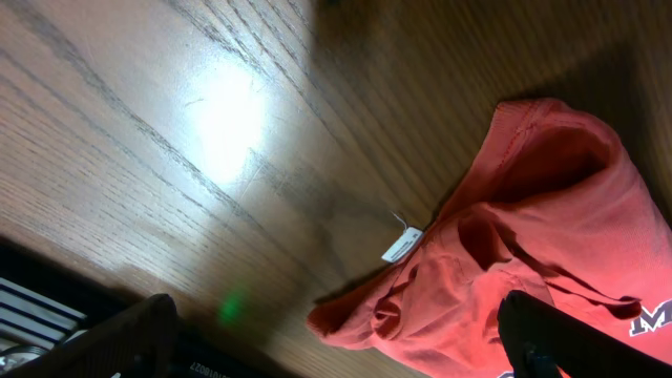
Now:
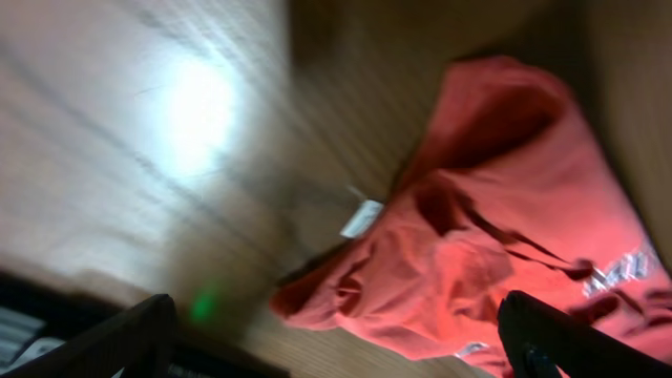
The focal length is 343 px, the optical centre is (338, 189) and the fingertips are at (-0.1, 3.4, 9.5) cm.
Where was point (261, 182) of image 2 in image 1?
[301, 190]
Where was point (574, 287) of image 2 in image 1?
[619, 325]
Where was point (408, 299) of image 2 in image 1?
[445, 325]
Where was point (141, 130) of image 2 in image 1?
[190, 137]
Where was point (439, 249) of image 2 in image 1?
[478, 278]
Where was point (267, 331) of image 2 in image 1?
[292, 338]
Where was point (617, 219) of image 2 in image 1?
[667, 260]
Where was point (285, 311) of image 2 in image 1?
[323, 329]
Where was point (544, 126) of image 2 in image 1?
[593, 172]
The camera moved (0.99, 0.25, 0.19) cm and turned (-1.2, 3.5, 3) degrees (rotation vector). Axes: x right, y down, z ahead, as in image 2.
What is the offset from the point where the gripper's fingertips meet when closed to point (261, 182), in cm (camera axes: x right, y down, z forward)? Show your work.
Match in image 1: (301, 190)
Lens distortion: small
Corrected for the turn = (301, 190) rotated by (1.2, -3.5, -3) degrees = (280, 185)
Disparity in x = 280 − 261 = 19 px
Pixels from centre = 280 − 338 = -58 px
Depth = (focal length × move right − pixels from centre × move ahead) ÷ disparity = (343 × 0.99 − (-58) × 0.19) ÷ 19 = (339.57 − (-11.02)) ÷ 19 = 350.59 ÷ 19 = 18.5 cm
Right of the camera = (x − centre x) × depth ÷ focal length = (261 − 338) × 18.5 ÷ 343 = -4.2 cm
Down from the camera = (y − centre y) × depth ÷ focal length = (182 − 189) × 18.5 ÷ 343 = -0.4 cm
Offset = (right, down, depth) − fingertips = (-4.2, -0.4, 18.5) − (-0.1, 3.4, 9.5) = (-4.1, -3.8, 9.0) cm
Between the fingers? no
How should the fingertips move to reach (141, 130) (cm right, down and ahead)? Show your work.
Match in image 1: (190, 137)
Lens distortion: small, but the parallax is too slight for a reliable depth
Estimated depth ≈ 16.4 cm
Right of the camera ≈ -9.6 cm
Down from the camera ≈ -2.9 cm
Offset = (right, down, depth) − fingertips = (-9.6, -2.9, 16.4) − (-0.1, 3.4, 9.5) = (-9.5, -6.3, 6.9) cm
Between the fingers? no
